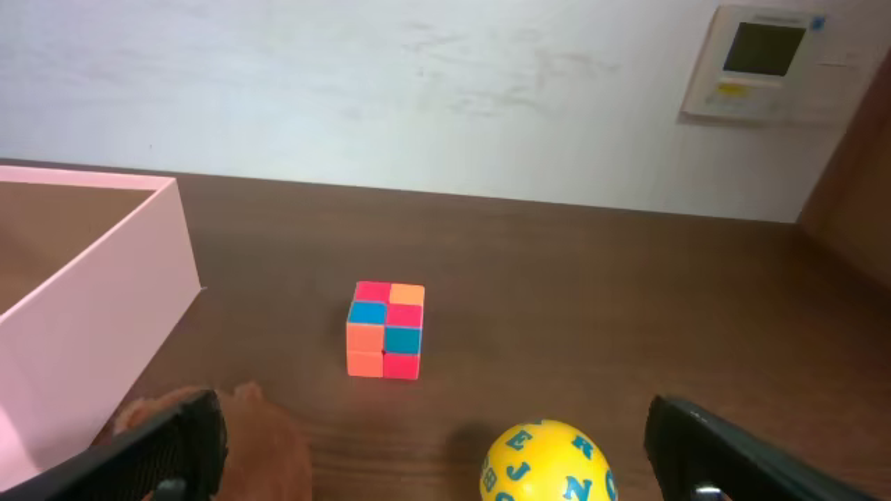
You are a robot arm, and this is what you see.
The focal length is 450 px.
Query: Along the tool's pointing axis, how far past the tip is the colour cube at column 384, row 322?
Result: 18.5cm in the pointing direction.
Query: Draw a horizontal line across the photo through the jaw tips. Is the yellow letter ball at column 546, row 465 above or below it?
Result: The yellow letter ball at column 546, row 465 appears below the jaw tips in the photo.
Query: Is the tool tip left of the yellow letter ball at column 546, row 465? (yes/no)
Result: Yes.
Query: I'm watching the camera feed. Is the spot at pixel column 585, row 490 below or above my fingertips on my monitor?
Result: The spot at pixel column 585, row 490 appears below the fingertips in the image.
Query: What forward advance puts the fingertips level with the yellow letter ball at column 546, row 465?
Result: Around 7.5cm forward.
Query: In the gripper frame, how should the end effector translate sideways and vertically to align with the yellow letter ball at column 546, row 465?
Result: It's 4.8cm to the right and 10.5cm down.
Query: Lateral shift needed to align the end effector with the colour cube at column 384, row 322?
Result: 3.9cm to the left or so.
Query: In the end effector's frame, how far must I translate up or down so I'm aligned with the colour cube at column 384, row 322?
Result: It's 10.1cm down in the gripper's frame.
